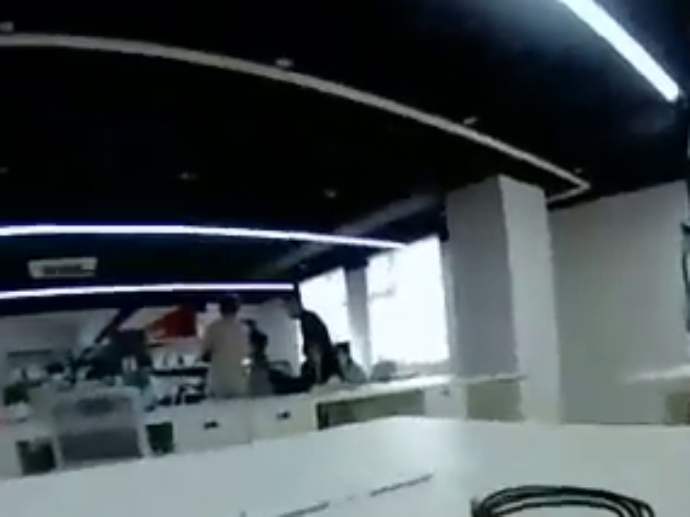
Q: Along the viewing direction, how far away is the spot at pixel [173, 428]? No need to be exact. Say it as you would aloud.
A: Two hundred thirty-two centimetres.
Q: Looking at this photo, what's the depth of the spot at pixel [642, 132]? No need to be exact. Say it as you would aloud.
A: Four hundred ten centimetres.
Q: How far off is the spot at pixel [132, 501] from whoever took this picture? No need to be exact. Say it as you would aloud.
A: Sixty-two centimetres.
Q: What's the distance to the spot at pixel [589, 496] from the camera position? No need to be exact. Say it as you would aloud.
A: Forty-two centimetres.
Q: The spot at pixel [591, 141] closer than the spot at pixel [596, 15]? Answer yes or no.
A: No.
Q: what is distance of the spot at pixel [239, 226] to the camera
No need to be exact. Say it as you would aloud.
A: Five hundred fifty-six centimetres.
